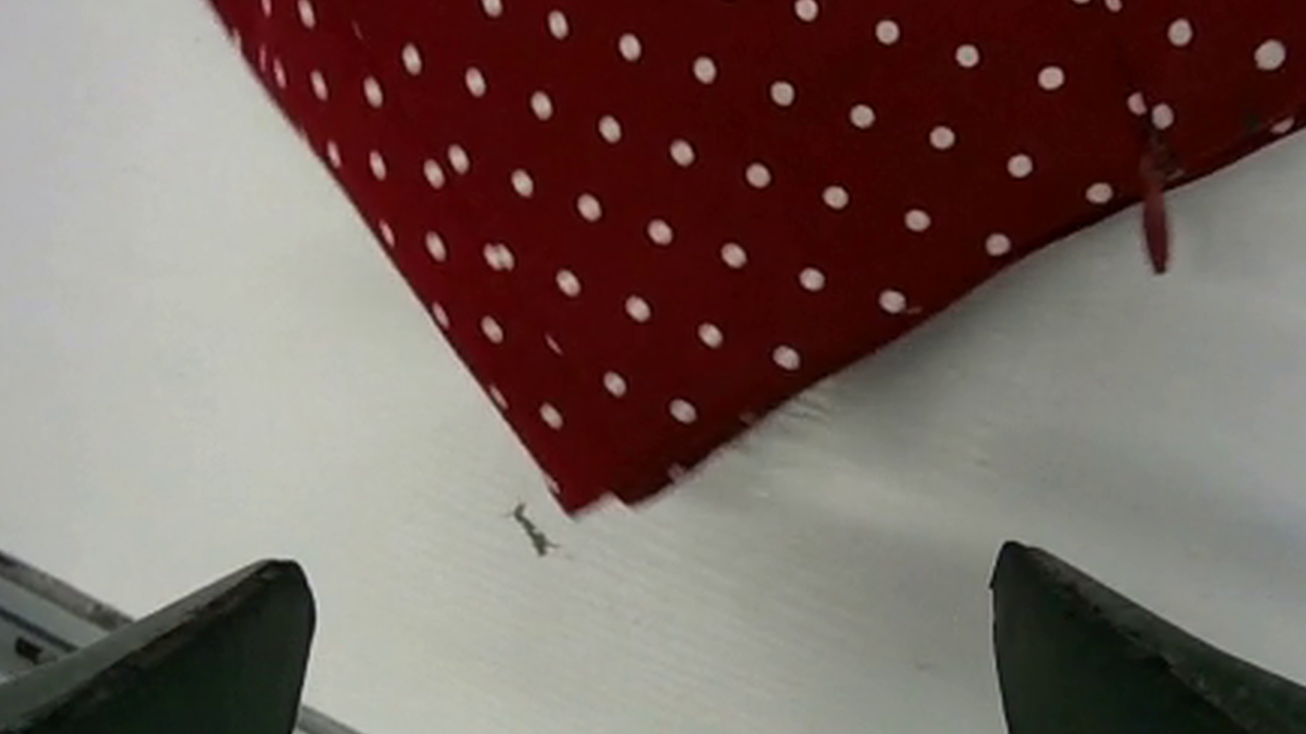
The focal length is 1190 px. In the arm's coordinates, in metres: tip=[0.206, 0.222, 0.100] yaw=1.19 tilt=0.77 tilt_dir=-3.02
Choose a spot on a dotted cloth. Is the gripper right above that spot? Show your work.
Dotted cloth: pixel (705, 28)
Going straight down, the gripper lands at: (839, 453)
Offset right in the picture ≈ -0.018 m
Offset up in the picture ≈ 0.074 m
Picture right, in the arm's axes = (cos(yaw), sin(yaw)) = (cos(1.19), sin(1.19)) = (0.372, 0.928)
Picture up, in the arm's axes = (-sin(yaw), cos(yaw)) = (-0.928, 0.372)
Move = offset right × picture right + offset up × picture up = -0.018 × (0.372, 0.928) + 0.074 × (-0.928, 0.372) = (-0.075, 0.011) m
Goal = tip + move = (0.206, 0.222) + (-0.075, 0.011) = (0.131, 0.233) m
Length of the move = √((-0.075)² + 0.011²) = 0.076 m
Lined up (within 0.02 m)? 0.076 ≥ 0.02, so no
